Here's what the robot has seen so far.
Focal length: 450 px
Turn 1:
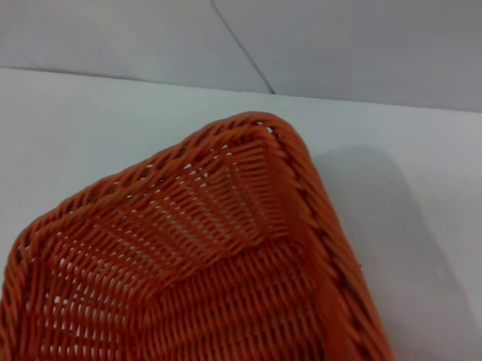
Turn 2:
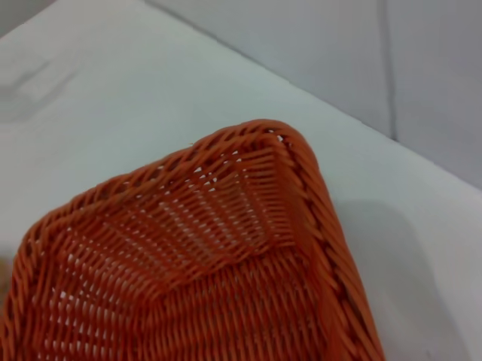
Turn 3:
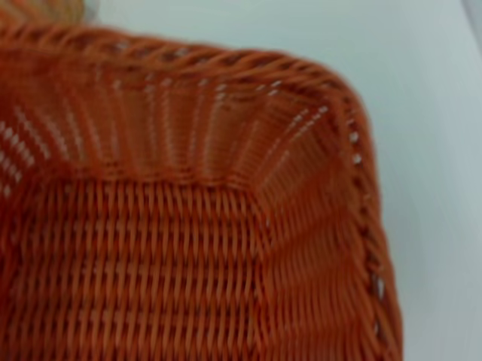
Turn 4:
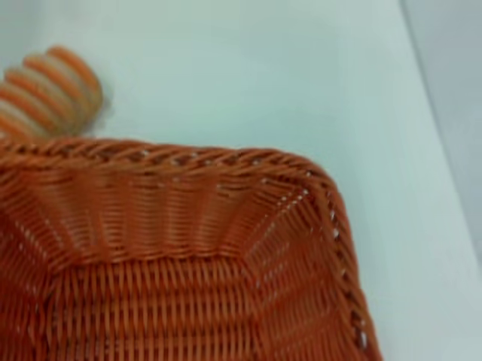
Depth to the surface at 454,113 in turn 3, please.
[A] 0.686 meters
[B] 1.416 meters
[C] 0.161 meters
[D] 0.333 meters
D
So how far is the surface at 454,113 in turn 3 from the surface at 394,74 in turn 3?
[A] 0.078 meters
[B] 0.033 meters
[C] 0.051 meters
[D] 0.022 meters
C
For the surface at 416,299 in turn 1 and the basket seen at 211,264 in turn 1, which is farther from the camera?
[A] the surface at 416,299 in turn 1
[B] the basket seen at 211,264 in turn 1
B
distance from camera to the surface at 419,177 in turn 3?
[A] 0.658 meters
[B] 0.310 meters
B
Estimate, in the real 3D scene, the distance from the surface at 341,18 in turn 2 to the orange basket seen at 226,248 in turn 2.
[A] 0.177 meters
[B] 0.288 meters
A
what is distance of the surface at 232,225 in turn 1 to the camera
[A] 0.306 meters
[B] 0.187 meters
A
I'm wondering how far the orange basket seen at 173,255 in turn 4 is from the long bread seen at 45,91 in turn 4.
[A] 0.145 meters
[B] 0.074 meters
A
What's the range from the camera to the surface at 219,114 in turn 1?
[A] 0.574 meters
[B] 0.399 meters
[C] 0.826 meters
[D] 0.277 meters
B
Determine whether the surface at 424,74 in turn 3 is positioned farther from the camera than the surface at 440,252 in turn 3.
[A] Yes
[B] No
A
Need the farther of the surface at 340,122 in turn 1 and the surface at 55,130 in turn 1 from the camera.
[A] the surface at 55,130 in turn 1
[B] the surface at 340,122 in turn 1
A
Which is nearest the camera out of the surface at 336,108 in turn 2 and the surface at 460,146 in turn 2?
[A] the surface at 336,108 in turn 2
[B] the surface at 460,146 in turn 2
B
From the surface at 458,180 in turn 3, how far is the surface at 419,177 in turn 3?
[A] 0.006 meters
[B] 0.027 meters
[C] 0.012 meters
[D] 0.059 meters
B
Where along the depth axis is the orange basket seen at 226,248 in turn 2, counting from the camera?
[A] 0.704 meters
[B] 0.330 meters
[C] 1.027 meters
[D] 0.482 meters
B
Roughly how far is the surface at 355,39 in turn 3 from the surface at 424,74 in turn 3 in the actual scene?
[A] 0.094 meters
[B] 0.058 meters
B
